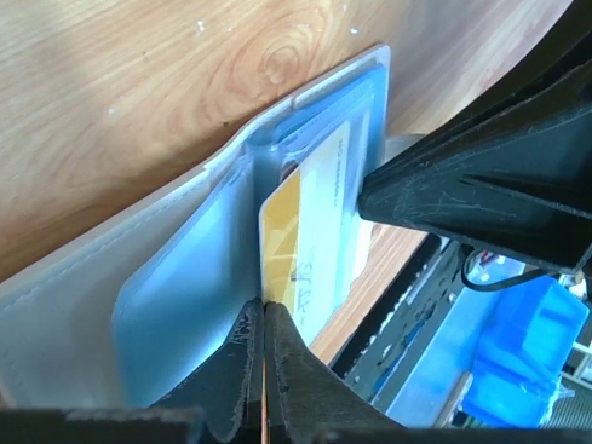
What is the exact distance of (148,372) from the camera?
0.126 metres

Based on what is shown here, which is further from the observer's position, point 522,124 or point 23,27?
point 522,124

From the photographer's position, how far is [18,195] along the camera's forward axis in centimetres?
9.2

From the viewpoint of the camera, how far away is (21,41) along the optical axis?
8.4cm

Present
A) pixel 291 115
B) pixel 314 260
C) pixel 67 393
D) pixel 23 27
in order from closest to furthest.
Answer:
pixel 23 27 < pixel 67 393 < pixel 291 115 < pixel 314 260

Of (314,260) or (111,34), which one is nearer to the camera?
(111,34)

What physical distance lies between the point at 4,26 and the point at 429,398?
0.577 meters

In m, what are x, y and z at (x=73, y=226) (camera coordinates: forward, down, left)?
(0.105, 0.001, 0.046)

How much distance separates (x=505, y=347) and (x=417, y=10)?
2.086 ft

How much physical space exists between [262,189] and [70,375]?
0.067 meters

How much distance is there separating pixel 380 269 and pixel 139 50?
199mm

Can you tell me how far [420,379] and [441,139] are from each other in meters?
0.358

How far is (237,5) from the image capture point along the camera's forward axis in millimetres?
124

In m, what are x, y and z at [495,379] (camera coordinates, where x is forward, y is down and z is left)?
(0.774, 0.233, -0.294)

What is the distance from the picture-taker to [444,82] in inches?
10.24

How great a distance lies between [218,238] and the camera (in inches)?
5.35

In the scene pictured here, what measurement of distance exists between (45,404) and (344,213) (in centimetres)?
11.5

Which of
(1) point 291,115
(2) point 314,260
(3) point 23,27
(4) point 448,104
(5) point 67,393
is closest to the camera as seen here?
(3) point 23,27

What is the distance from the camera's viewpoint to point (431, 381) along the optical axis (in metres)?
0.545

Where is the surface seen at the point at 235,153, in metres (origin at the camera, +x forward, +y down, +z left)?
(0.136, -0.018, 0.016)

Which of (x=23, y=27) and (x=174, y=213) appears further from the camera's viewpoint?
(x=174, y=213)

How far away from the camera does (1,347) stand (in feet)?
0.314

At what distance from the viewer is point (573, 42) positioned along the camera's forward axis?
0.572 ft
